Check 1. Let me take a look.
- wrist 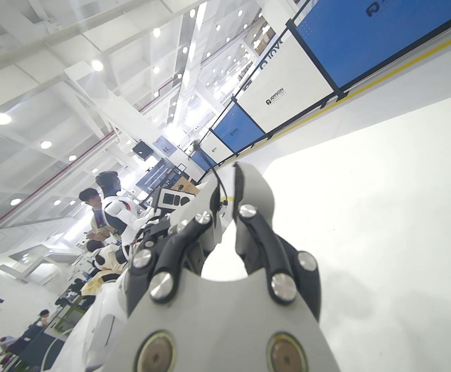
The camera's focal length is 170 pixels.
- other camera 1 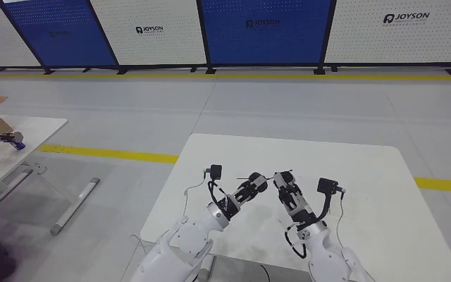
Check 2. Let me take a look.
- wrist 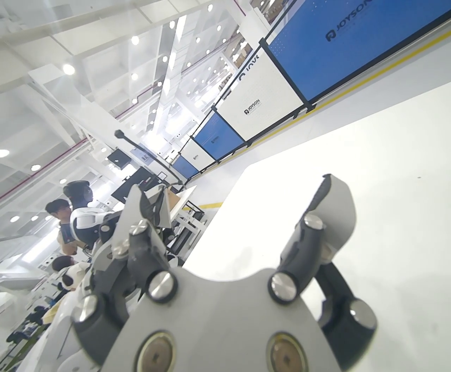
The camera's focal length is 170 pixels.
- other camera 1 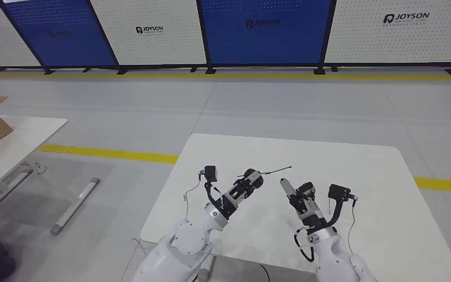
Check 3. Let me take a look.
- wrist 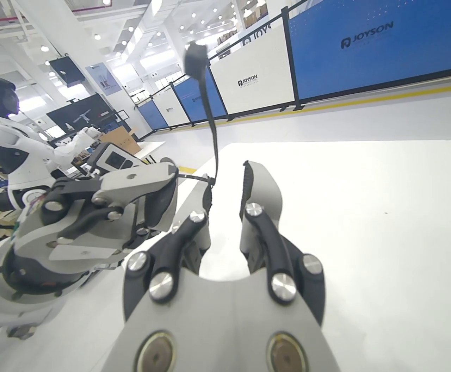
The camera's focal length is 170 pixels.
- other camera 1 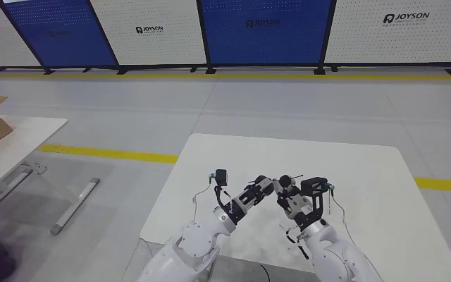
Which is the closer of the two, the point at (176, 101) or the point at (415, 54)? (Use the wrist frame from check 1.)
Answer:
The point at (415, 54).
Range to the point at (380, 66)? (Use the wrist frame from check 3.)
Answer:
5.4 feet.
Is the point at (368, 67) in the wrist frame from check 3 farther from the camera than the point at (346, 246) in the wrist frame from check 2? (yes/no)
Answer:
Yes.
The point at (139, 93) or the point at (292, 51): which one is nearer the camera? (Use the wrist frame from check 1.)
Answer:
The point at (292, 51).
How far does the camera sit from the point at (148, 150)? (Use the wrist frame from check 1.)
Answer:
16.5 feet.
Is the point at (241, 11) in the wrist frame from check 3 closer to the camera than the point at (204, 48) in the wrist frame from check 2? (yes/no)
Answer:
Yes.
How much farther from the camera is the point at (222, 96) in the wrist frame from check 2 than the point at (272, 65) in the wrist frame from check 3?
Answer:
2.0 feet.
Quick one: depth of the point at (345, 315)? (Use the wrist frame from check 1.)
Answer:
0.7 feet.
